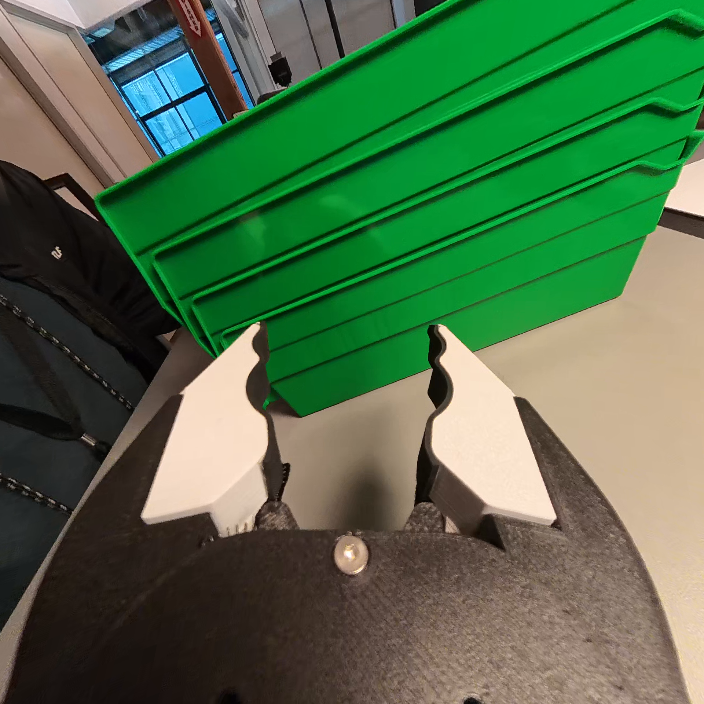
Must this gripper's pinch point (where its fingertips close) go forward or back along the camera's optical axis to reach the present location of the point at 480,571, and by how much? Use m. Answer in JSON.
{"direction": "back", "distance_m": 0.104}

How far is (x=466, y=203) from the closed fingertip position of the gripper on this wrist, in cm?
8.8

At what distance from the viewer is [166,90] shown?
4589 mm

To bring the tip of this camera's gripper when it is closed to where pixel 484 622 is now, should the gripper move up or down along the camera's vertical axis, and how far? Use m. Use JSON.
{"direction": "down", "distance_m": 0.055}

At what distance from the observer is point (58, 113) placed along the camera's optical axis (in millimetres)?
2258

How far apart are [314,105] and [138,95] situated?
257.81 inches

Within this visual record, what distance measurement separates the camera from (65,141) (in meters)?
2.349

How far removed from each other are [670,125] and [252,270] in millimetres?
223

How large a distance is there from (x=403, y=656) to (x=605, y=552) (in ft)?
0.142

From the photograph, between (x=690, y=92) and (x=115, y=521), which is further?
(x=690, y=92)

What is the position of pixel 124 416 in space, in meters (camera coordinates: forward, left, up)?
(0.339, 0.262, -0.074)

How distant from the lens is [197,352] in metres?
0.392

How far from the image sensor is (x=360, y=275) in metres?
0.166

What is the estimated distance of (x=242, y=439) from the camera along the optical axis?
7.5cm

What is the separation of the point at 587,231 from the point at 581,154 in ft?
0.156

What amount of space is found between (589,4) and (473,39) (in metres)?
0.047

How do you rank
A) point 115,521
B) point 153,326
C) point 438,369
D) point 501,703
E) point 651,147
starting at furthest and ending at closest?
point 153,326 > point 651,147 > point 438,369 > point 115,521 > point 501,703

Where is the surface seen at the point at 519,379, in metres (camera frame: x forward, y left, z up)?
(0.200, -0.114, -0.019)

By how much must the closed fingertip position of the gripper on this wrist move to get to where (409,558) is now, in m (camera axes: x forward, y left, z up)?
(-0.103, -0.011, -0.050)

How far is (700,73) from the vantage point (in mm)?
137

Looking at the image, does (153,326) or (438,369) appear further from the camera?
(153,326)

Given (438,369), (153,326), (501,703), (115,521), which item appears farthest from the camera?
(153,326)

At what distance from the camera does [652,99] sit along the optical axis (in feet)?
0.450

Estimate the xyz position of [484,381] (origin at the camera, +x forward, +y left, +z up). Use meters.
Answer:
(0.097, -0.044, -0.010)

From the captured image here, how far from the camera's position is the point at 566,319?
22.4cm

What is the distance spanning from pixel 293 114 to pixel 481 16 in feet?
0.262

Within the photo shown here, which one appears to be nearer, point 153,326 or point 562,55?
point 562,55
